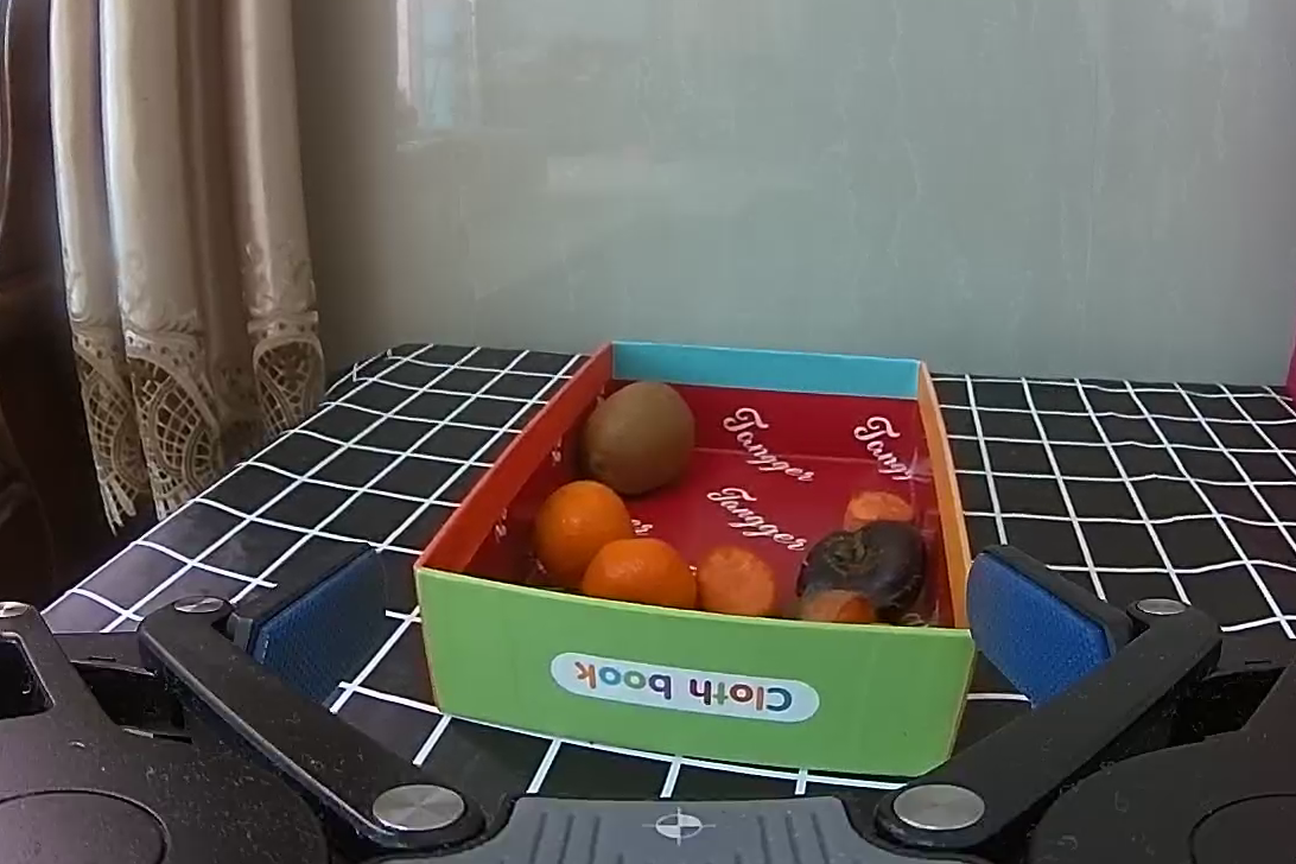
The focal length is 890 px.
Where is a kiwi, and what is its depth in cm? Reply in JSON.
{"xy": [640, 436], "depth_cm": 41.2}
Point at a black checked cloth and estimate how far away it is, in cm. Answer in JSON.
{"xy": [1156, 504], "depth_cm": 40.3}
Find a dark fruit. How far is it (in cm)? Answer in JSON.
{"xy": [862, 564], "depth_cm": 31.3}
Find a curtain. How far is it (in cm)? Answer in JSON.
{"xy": [183, 54], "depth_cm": 57.1}
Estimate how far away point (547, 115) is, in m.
0.652
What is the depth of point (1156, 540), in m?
0.371
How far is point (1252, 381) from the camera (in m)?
0.581
